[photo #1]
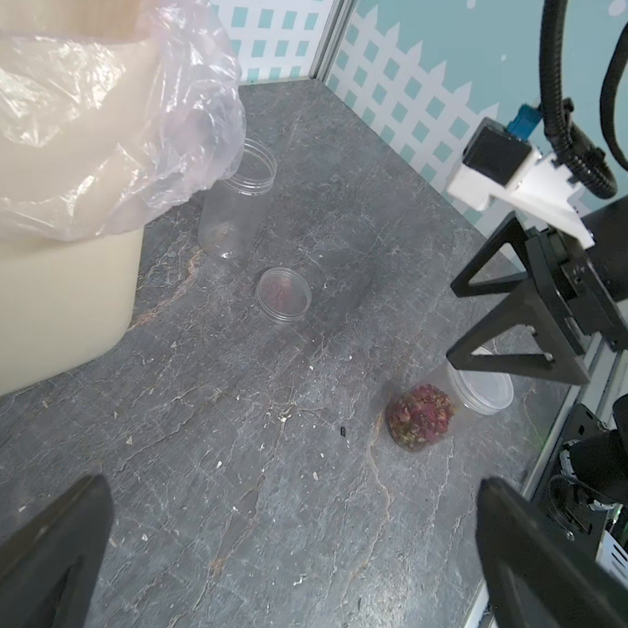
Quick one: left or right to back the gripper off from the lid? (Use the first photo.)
left
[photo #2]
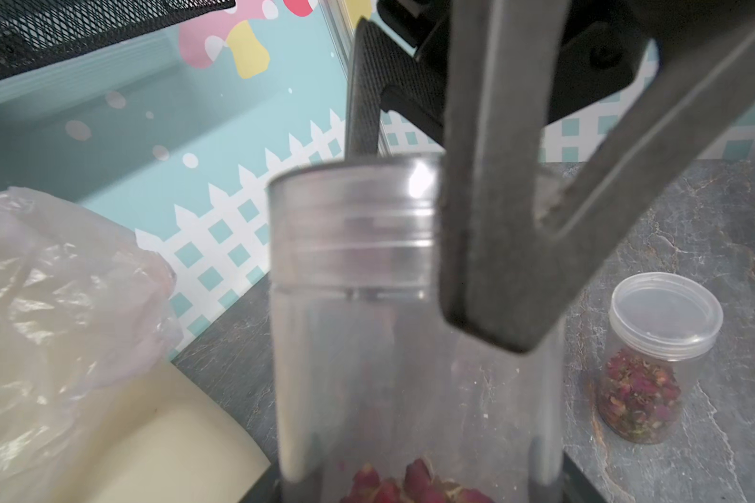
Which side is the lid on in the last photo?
right
